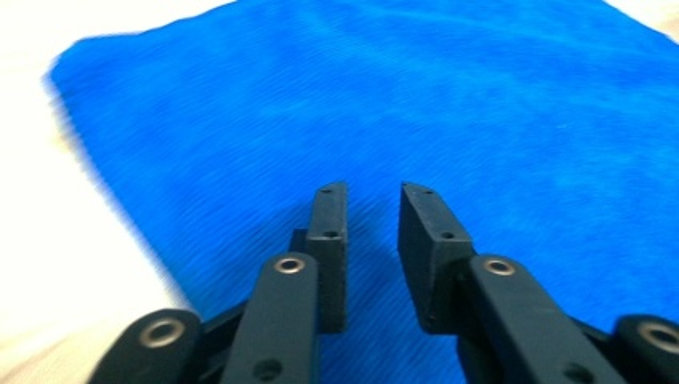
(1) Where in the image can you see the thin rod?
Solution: Thin rod not found.
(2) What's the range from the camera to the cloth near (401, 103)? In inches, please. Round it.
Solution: 6
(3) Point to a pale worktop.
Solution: (48, 240)
